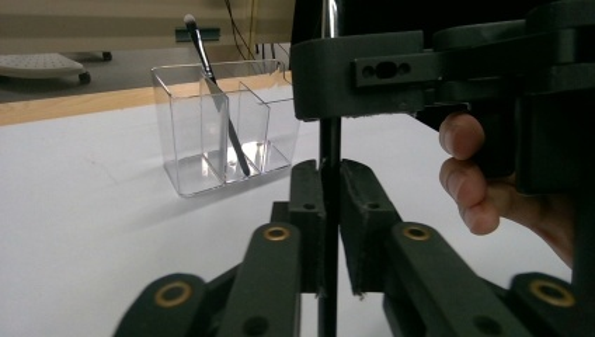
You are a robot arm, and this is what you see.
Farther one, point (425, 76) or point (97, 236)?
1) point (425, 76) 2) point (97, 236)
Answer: 2
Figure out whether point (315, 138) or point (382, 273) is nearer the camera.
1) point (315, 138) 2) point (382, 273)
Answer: 2
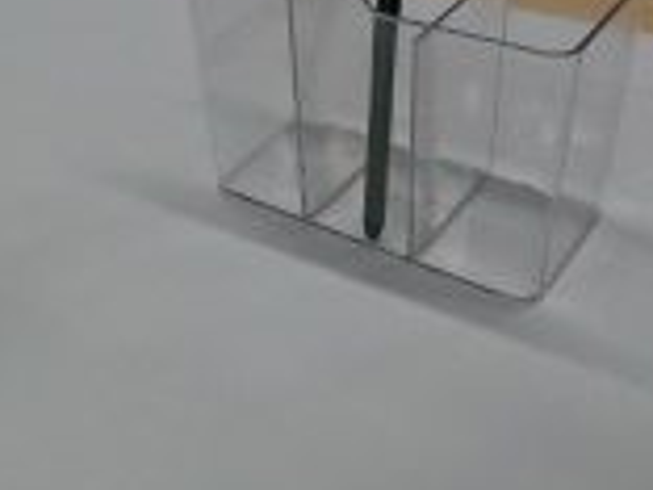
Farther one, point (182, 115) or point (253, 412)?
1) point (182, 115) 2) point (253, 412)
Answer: 1
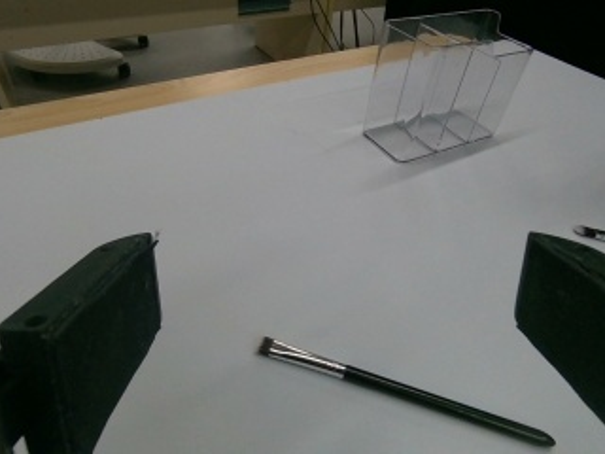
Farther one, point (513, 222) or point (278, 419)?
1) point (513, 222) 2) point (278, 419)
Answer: 1
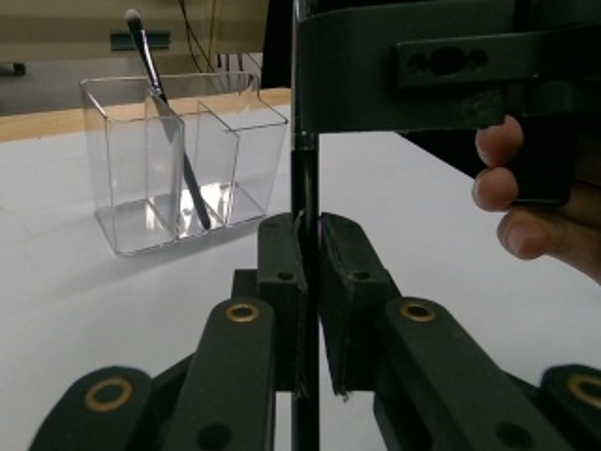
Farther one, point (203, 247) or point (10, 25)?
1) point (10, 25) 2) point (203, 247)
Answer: 1
